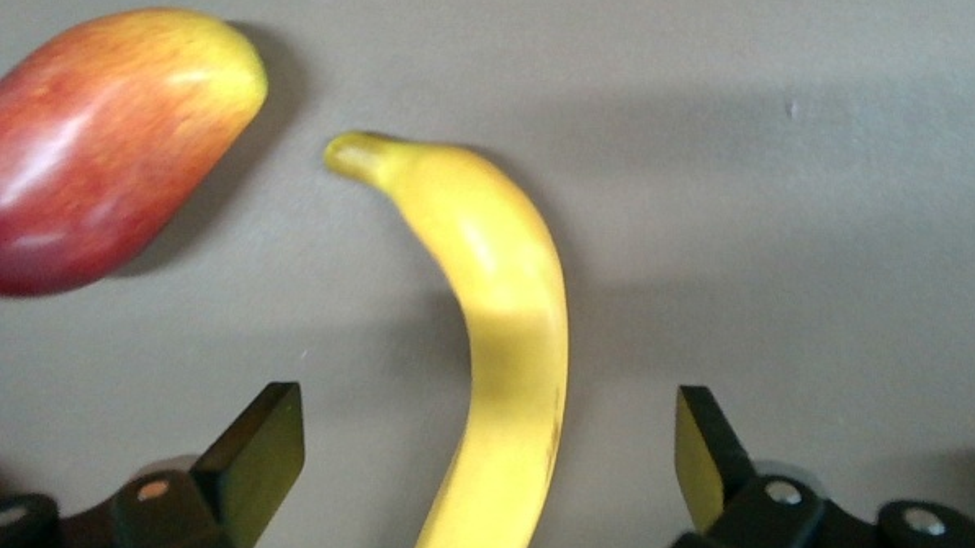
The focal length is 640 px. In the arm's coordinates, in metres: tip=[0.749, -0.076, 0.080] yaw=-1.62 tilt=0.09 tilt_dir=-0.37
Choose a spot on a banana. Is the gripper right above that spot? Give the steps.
Banana: pixel (498, 323)
Spot straight below the gripper: (494, 369)
Offset right in the picture ≈ 0.002 m
Offset up in the picture ≈ 0.015 m
Picture right, in the arm's axes = (cos(yaw), sin(yaw)) = (cos(-1.62), sin(-1.62)) = (-0.049, -0.999)
Picture up, in the arm's axes = (-sin(yaw), cos(yaw)) = (0.999, -0.049)
Move = offset right · picture right + offset up · picture up = 0.002 · (-0.049, -0.999) + 0.015 · (0.999, -0.049) = (0.015, -0.003) m
Goal = tip + move = (0.749, -0.076) + (0.015, -0.003) = (0.764, -0.079) m
Distance to move = √(0.015² + (-0.003)²) = 0.015 m
Lined up (within 0.02 m)? 0.015 < 0.02, so yes
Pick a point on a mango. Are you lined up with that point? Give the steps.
Mango: pixel (115, 148)
Spot straight below the gripper: (494, 369)
Offset right in the picture ≈ -0.111 m
Offset up in the picture ≈ 0.075 m
Picture right, in the arm's axes = (cos(yaw), sin(yaw)) = (cos(-1.62), sin(-1.62)) = (-0.049, -0.999)
Picture up, in the arm's axes = (-sin(yaw), cos(yaw)) = (0.999, -0.049)
Move = offset right · picture right + offset up · picture up = -0.111 · (-0.049, -0.999) + 0.075 · (0.999, -0.049) = (0.080, 0.107) m
Goal = tip + move = (0.749, -0.076) + (0.080, 0.107) = (0.829, 0.031) m
Distance to move = √(0.080² + 0.107²) = 0.134 m
Lined up (within 0.02 m)? 0.134 ≥ 0.02, so no
